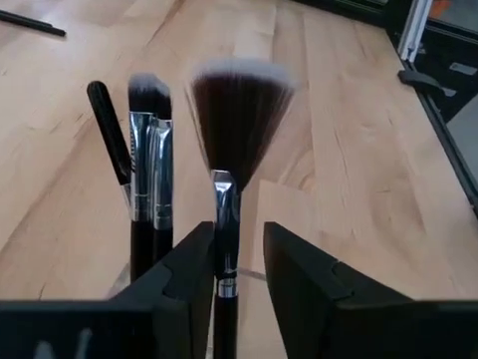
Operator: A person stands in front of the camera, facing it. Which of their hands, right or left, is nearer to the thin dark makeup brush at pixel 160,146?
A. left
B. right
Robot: B
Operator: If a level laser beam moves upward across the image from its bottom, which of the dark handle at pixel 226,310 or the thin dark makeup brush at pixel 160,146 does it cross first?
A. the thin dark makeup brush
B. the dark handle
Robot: B
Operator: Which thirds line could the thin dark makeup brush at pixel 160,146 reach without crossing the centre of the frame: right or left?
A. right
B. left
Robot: B
